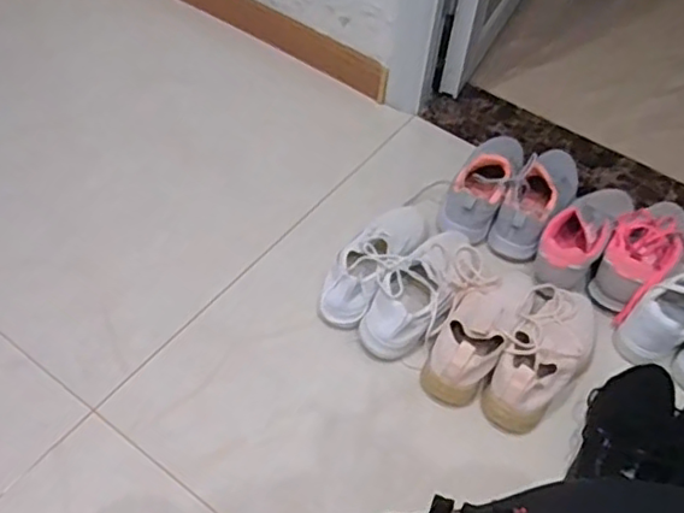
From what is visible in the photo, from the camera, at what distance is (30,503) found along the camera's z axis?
0.833m

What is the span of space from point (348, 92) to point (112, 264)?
573mm

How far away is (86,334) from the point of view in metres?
0.974

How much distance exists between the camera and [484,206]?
105.7 cm

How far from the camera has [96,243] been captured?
1.047 meters

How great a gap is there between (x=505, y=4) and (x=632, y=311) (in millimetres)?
741

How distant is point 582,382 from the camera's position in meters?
0.970

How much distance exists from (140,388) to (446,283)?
1.432 ft

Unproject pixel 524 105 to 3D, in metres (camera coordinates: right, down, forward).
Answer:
(0.352, -0.291, 1.354)

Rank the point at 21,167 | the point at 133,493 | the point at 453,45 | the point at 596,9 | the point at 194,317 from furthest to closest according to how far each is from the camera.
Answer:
the point at 596,9 → the point at 453,45 → the point at 21,167 → the point at 194,317 → the point at 133,493

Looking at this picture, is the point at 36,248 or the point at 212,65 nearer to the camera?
the point at 36,248

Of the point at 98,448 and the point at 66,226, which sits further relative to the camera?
the point at 66,226

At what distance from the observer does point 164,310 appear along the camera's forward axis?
3.269 ft

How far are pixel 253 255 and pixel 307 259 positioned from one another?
84 millimetres

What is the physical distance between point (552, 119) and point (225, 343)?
0.764 meters

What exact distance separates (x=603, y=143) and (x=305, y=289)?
2.205 feet

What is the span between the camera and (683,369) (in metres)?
0.949

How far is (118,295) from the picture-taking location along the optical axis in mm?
1002

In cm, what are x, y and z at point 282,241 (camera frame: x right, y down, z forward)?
(-9.4, -2.4, 110.5)

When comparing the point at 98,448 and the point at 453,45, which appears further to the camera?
the point at 453,45

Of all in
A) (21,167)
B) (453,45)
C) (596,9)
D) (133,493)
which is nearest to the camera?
(133,493)

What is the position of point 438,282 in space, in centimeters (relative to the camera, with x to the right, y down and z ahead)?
(13.3, 3.6, 96.7)

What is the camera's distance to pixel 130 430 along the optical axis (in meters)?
0.887
